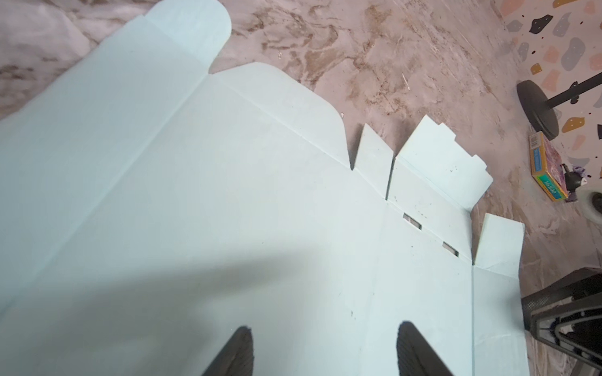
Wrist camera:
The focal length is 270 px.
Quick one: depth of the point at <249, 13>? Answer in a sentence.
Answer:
Measured from the camera, the point at <249, 13> is 7.5 in away.
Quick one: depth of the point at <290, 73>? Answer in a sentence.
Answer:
Measured from the camera, the point at <290, 73> is 7.5 in away.
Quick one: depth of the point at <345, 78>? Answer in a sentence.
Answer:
Measured from the camera, the point at <345, 78> is 8.7 in away.
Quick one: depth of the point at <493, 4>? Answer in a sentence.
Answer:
Measured from the camera, the point at <493, 4> is 22.8 in away.
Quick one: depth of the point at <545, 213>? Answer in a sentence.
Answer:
Measured from the camera, the point at <545, 213> is 13.8 in away.
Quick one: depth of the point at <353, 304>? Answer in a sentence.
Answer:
Measured from the camera, the point at <353, 304> is 6.2 in away.
